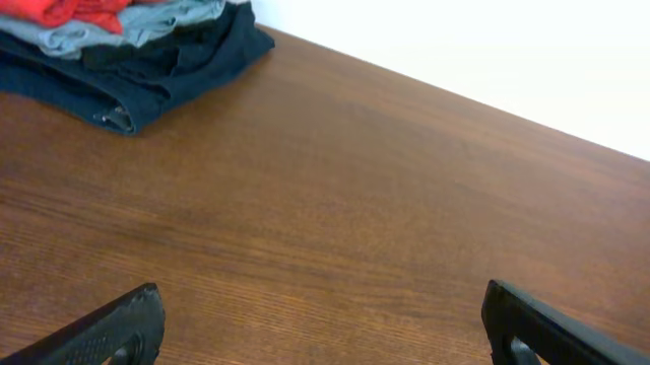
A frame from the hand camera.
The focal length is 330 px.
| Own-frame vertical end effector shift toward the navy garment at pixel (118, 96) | up |
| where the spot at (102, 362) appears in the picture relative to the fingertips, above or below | below |
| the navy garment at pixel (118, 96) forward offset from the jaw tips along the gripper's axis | 18.4 cm |
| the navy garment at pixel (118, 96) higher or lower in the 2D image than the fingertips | higher |
